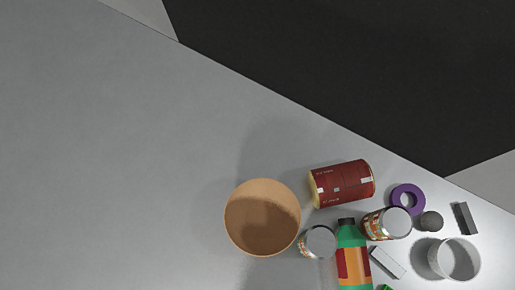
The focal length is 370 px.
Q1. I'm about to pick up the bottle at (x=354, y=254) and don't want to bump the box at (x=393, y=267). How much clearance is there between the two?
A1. 0.012m

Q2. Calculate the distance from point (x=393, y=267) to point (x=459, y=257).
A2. 0.127m

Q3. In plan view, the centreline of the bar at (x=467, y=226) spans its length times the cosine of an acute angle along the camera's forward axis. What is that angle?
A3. 9 deg

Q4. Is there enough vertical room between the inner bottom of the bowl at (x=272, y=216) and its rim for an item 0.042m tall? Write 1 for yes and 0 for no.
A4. 1

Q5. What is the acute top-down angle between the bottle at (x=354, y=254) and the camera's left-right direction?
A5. 85 deg

